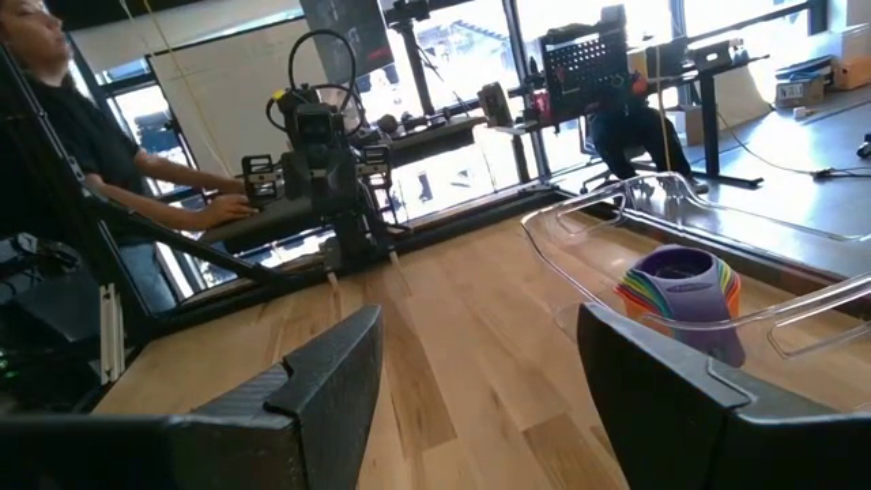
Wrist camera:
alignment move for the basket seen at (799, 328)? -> 268 mm right; 125 mm down
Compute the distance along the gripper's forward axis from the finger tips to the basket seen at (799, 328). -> 205 mm
